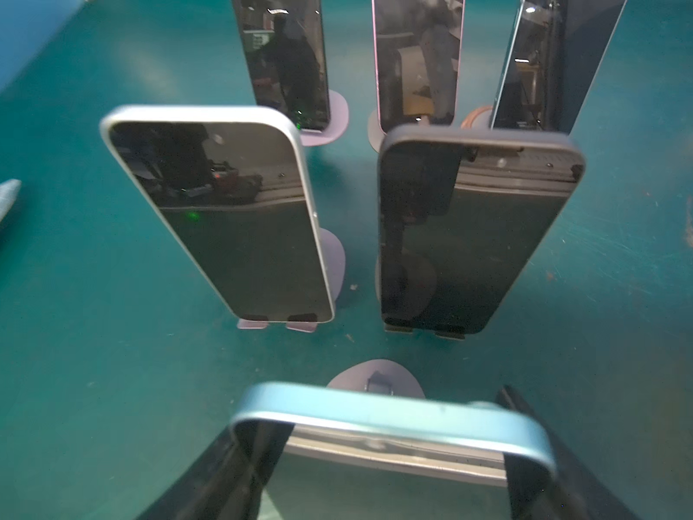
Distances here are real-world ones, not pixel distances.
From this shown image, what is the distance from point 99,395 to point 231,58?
0.378 m

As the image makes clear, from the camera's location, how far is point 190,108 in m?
0.105

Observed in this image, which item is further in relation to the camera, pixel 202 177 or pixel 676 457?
pixel 676 457

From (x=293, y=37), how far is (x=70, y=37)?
43.8cm

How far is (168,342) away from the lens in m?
0.257

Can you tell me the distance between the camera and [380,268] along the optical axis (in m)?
0.153

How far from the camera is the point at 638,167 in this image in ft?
0.832

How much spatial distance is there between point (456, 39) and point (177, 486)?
0.926ft

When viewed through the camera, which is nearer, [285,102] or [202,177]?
[202,177]

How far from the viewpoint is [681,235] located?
0.740 feet

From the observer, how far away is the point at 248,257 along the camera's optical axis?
0.161 m

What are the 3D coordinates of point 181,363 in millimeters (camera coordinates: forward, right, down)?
(250, -126, 74)

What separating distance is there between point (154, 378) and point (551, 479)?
0.880 ft

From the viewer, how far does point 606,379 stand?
199mm

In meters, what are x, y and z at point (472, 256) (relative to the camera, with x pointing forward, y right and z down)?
(0.131, 0.060, -0.002)

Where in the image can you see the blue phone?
(391,417)

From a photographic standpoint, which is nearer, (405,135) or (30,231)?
(405,135)

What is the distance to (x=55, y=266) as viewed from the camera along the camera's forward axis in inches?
11.78
